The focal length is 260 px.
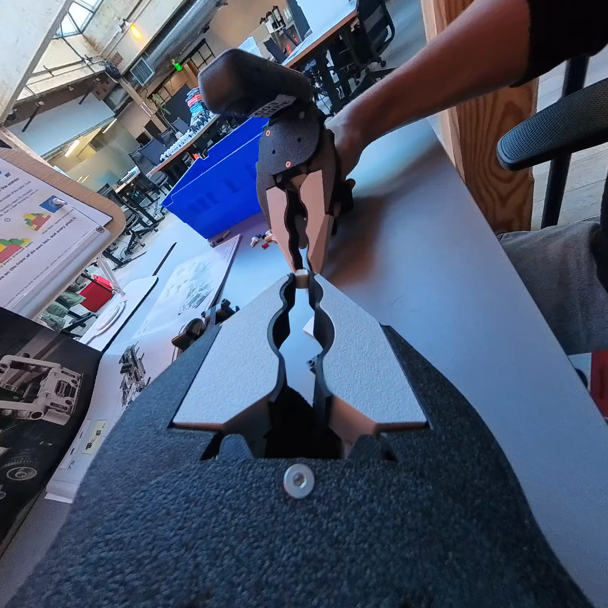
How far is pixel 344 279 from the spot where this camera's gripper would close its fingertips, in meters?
0.11

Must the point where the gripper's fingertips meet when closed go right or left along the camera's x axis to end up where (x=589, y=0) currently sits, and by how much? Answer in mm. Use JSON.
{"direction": "right", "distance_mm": 236}

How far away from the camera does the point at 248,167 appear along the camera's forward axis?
1.329 feet

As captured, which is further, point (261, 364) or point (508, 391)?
point (508, 391)

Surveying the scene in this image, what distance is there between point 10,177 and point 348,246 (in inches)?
23.08

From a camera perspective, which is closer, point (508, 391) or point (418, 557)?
point (418, 557)

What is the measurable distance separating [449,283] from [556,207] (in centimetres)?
60.9

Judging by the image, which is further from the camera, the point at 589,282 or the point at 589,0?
the point at 589,282

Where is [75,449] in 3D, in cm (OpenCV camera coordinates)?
(-27.8, 17.7, 31.0)

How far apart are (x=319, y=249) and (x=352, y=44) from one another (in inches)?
127.97

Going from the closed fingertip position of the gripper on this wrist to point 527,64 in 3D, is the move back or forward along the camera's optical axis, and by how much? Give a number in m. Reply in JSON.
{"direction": "forward", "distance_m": 0.097}

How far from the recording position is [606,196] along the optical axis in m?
0.21

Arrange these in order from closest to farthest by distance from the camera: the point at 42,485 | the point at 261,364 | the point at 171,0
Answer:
1. the point at 261,364
2. the point at 42,485
3. the point at 171,0

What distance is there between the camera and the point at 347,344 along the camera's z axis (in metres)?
0.09

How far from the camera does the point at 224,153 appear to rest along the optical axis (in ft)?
1.91

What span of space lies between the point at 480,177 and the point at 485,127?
129 mm

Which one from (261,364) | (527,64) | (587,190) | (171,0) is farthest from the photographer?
(171,0)

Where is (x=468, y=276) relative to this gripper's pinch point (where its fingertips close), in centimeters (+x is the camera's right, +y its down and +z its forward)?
(11.9, -0.5, 3.2)

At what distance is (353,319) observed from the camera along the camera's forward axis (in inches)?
3.93

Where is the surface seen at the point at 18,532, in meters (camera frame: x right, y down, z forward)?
(-0.310, 0.247, 0.277)

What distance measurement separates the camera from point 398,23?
12.918 feet

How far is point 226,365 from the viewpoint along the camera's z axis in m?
0.08

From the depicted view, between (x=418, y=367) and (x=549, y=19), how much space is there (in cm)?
35.5

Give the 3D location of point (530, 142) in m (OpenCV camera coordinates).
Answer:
(0.260, -0.185, 0.293)

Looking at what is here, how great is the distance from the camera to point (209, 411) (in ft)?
0.22

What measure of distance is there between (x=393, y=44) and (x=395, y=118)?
4.83m

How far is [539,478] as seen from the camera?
11.1 centimetres
